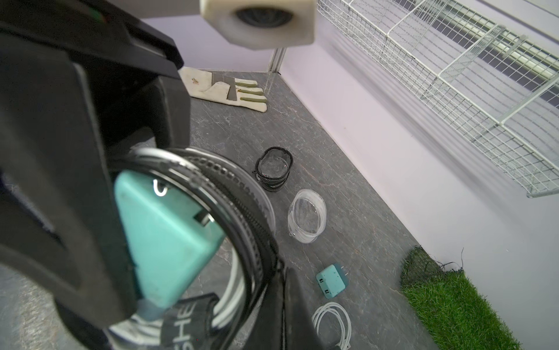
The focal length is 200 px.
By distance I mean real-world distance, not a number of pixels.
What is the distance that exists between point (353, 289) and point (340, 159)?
1.152 feet

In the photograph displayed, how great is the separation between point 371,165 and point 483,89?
11.14 inches

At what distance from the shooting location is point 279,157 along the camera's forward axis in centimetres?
51.6

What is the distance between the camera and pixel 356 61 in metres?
0.584

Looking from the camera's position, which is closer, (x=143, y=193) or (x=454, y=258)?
(x=143, y=193)

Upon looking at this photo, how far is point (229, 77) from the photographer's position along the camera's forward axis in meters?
0.639

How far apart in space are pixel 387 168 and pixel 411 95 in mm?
188

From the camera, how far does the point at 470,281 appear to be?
455 mm

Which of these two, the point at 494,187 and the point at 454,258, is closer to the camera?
the point at 494,187

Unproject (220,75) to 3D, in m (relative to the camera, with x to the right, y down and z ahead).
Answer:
(-0.192, -0.280, 0.622)

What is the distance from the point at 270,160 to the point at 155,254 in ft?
1.456

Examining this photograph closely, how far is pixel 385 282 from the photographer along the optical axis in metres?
0.424

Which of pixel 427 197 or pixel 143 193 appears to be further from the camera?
pixel 427 197

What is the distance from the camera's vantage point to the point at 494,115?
388 millimetres

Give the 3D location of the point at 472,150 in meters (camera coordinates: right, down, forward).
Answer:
(0.419, -0.039, 0.426)

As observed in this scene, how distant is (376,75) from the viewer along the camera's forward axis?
55.2 centimetres

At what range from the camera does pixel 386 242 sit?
1.617 ft

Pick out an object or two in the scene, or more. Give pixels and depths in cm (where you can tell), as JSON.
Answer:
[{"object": "black-rimmed oval case", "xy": [212, 193]}, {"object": "clear white case", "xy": [307, 214]}, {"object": "empty black-rimmed case", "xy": [274, 173]}, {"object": "teal plug adapter", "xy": [163, 239], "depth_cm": 6.2}]
